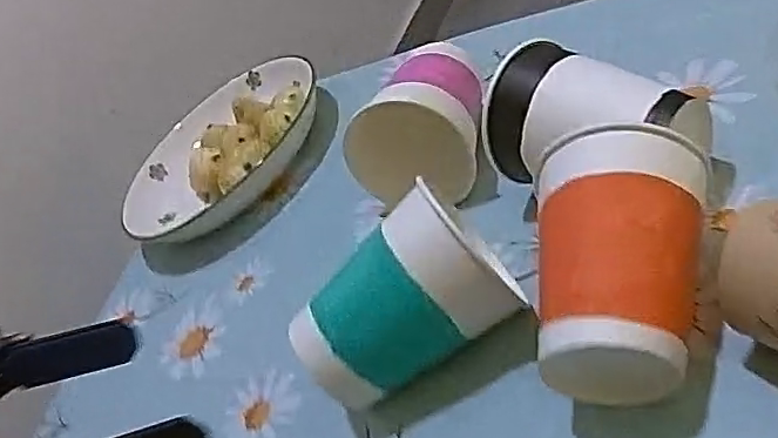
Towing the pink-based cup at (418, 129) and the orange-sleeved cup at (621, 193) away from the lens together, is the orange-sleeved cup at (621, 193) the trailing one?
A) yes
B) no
A
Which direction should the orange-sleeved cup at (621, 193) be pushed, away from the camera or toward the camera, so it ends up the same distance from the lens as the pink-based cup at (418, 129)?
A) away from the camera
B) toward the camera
A
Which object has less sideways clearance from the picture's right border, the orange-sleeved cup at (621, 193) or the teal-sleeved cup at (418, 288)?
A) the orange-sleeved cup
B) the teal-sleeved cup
A
